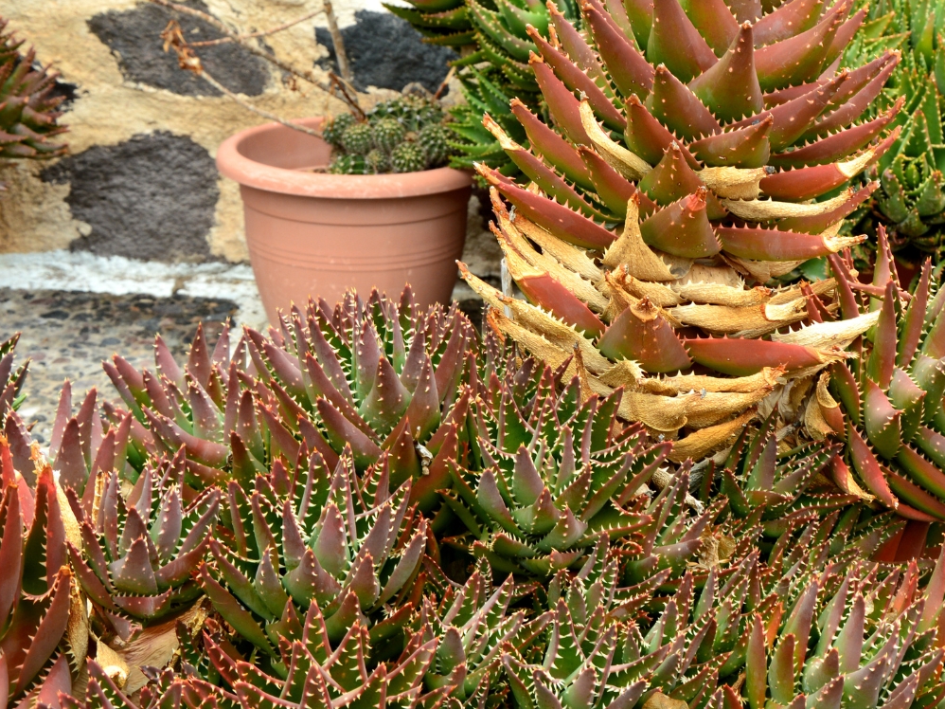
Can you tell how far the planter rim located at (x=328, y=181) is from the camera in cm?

170 centimetres

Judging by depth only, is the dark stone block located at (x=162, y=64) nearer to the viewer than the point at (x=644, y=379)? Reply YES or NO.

NO

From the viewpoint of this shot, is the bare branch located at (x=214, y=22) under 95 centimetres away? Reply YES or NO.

NO

